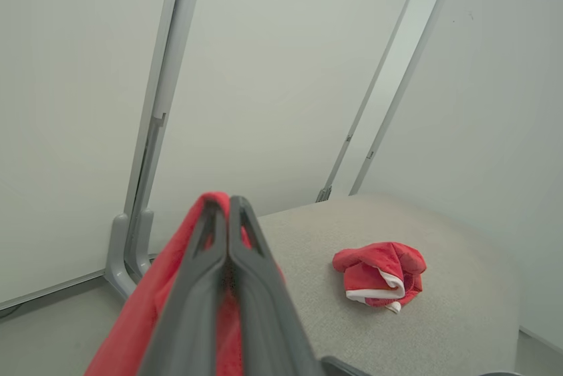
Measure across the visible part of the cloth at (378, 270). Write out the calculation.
Actual size ≈ 9.9 cm
Edge pixels: (369, 304), (386, 242)
Size in the image = √((386 - 369)² + (304 - 242)²) = 64 px
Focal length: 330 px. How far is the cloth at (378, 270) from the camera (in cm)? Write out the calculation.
Distance = focal length × actual size / size in the image = 330 × 9.9 / 64 = 51.0 cm
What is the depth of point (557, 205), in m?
1.074
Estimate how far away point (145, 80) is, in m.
0.697
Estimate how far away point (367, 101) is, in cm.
148.0
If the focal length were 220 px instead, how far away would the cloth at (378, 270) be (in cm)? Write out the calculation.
Distance = focal length × actual size / size in the image = 220 × 9.9 / 64 = 34.0 cm
